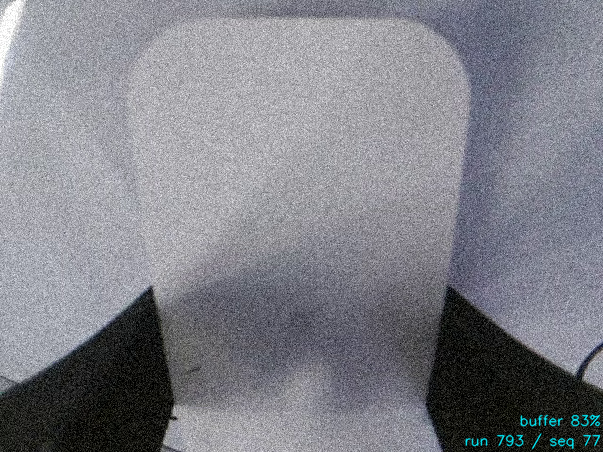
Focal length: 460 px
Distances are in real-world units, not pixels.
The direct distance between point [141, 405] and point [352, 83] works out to 72 millimetres.
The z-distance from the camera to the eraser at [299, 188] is 88 millimetres.
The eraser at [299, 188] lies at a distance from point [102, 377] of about 46 millimetres.
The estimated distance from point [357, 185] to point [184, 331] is 49 millimetres.
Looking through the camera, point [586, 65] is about 95 millimetres away.
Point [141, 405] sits 89 millimetres from the camera.
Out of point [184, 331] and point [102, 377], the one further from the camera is point [184, 331].
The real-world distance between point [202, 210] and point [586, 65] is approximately 83 millimetres.
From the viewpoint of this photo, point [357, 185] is 88 millimetres away.
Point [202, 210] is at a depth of 90 millimetres.
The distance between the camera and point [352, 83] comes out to 81 millimetres.
